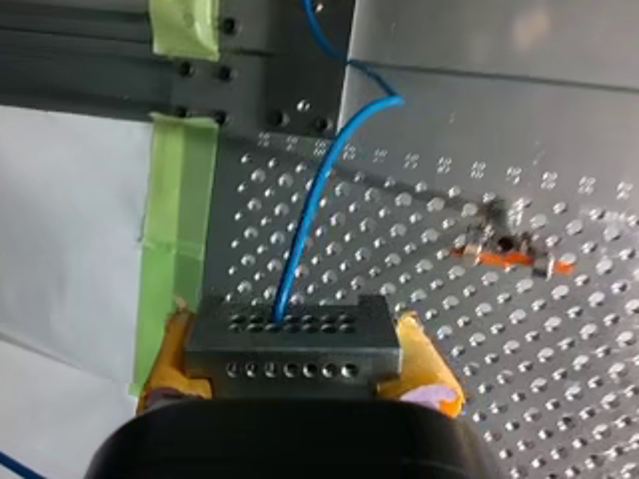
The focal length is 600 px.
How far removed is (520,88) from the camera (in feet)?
1.183

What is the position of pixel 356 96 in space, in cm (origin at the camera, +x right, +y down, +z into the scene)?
(2.3, -9.0, 38.5)

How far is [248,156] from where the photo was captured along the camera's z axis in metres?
0.410

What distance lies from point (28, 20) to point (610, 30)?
0.395 m

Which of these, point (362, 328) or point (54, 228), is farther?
point (54, 228)

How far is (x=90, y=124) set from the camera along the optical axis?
0.439 meters

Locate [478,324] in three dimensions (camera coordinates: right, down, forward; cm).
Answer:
(9.9, 5.3, 38.3)

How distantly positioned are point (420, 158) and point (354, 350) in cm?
28.2

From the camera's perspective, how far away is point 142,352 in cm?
45.4

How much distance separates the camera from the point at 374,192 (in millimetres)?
391

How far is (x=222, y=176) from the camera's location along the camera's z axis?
16.40 inches

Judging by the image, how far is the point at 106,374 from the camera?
0.466 meters

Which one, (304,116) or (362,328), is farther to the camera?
(304,116)

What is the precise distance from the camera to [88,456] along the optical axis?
487 millimetres

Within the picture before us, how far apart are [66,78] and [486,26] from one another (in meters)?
0.299

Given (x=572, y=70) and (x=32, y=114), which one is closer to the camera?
(x=572, y=70)

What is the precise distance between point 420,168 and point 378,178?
0.088 ft
